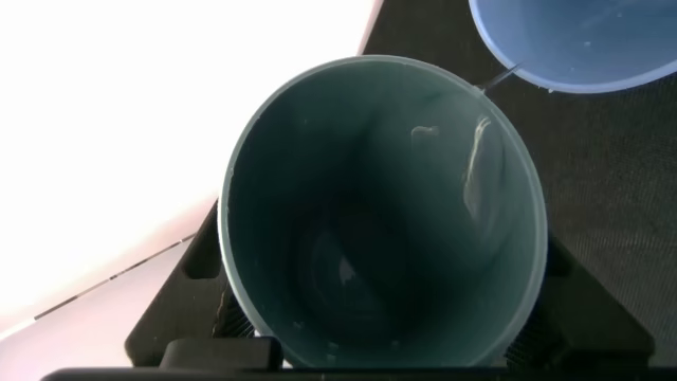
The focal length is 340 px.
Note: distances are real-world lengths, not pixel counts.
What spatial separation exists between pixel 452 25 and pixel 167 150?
0.877 ft

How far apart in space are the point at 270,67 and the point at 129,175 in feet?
0.57

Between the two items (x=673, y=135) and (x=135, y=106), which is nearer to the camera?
(x=673, y=135)

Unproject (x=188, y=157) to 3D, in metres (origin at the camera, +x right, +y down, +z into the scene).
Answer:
(-0.146, -0.033, 0.347)

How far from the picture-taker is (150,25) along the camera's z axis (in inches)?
8.56

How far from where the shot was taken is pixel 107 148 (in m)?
0.29

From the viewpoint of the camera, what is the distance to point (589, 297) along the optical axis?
0.07 m

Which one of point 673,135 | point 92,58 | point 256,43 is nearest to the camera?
point 673,135

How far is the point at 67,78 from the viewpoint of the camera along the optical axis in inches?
8.81

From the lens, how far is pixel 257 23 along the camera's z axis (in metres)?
0.26

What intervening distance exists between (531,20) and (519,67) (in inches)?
1.12

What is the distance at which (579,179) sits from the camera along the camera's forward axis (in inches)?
8.57

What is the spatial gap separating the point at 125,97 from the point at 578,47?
0.918 ft

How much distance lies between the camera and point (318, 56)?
1.024 feet

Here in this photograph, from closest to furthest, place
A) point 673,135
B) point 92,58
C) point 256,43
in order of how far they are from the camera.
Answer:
1. point 673,135
2. point 92,58
3. point 256,43

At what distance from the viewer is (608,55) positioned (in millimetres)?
128

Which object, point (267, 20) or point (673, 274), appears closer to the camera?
point (673, 274)

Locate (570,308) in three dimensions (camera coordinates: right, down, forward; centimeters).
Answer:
(5.1, 2.5, 7.2)

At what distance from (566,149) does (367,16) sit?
0.626ft

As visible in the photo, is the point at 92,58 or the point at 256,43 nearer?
the point at 92,58

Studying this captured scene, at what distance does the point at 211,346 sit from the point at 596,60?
0.16m

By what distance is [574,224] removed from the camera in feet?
0.77

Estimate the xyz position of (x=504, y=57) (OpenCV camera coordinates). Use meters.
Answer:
(0.066, -0.051, 0.131)
